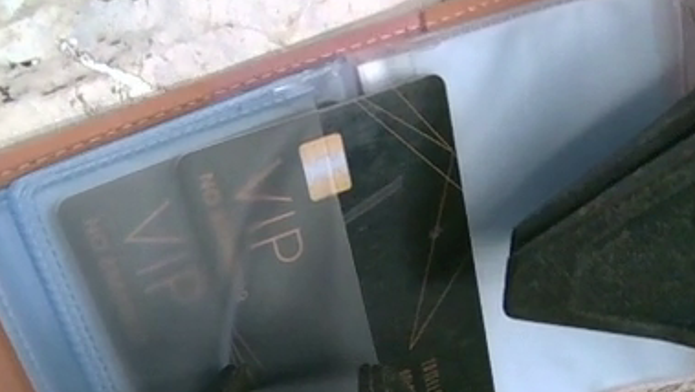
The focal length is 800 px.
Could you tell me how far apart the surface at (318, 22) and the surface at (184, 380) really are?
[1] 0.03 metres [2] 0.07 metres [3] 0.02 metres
[2]

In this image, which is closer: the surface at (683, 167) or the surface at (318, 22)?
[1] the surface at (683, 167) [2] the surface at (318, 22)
[1]

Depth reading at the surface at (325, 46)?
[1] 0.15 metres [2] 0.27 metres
[1]

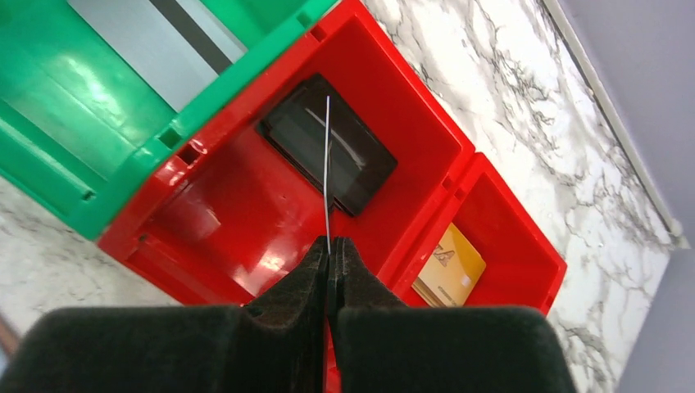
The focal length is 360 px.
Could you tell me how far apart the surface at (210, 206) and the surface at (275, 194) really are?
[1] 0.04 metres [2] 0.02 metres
[1]

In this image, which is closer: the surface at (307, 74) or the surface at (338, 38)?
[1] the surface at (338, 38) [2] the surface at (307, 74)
[1]

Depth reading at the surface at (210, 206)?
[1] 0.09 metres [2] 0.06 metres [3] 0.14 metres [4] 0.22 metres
[4]

